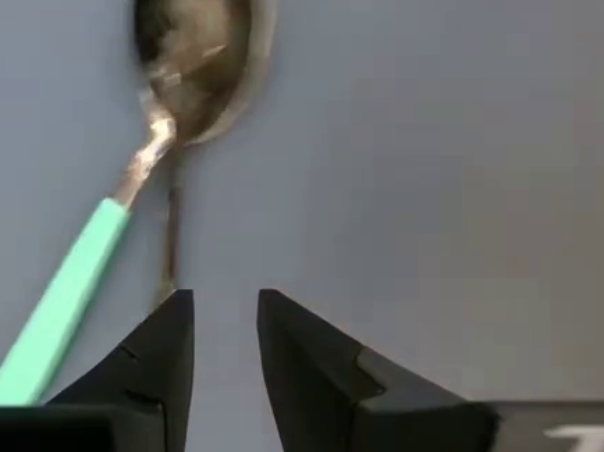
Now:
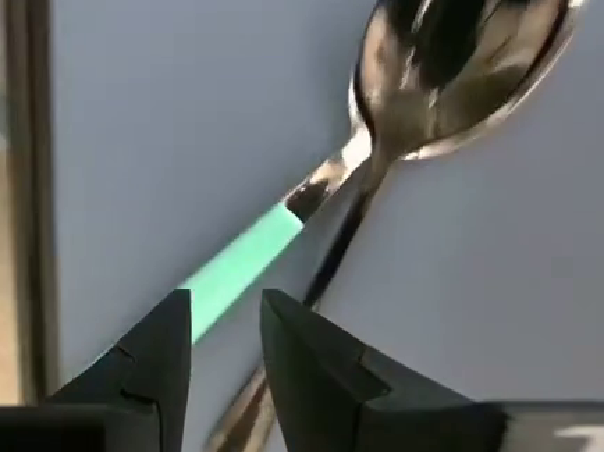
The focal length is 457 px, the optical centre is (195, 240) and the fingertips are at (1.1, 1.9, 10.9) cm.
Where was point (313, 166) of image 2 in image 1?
[127, 156]
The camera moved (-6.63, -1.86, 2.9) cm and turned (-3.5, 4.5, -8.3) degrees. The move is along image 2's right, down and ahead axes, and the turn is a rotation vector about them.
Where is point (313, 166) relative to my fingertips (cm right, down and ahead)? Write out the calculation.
In image 1: (127, 156)
Lens distortion: small
Corrected for the turn = (127, 156) rotated by (3.5, -4.5, 8.3) degrees = (104, 114)
Parallax in x = 104 - 313 = -209 px
Pixels from centre = 104 - 195 = -91 px
Depth = (focal length × move right - pixels from centre × move ahead) / parallax = (457 × (-6.63) - (-91) × 2.9) / (-209) = (-3029.91 - (-263.9)) / (-209) = -2766.01 / (-209) = 13.2 cm
Right of the camera = (x - centre x) × depth / focal length = (313 - 195) × 13.2 / 457 = 3.4 cm
Down from the camera = (y - centre y) × depth / focal length = (166 - 240) × 13.2 / 457 = -2.1 cm
From the fingertips = (right, down, depth) - fingertips = (3.4, -2.1, 13.2) - (1.1, 1.9, 10.9) = (2.3, -4.0, 2.3) cm
Is that point where the fingertips would close? no
